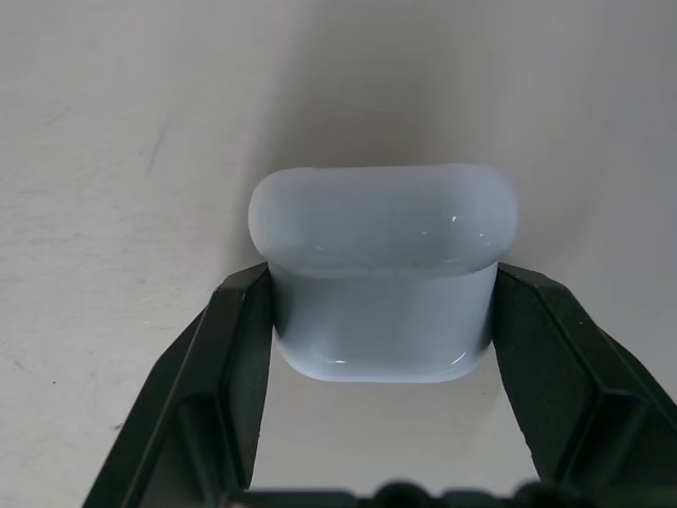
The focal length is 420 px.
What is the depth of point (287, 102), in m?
0.091
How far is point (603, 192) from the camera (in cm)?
9.3
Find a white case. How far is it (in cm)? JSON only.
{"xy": [383, 276], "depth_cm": 8.1}
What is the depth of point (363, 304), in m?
0.085
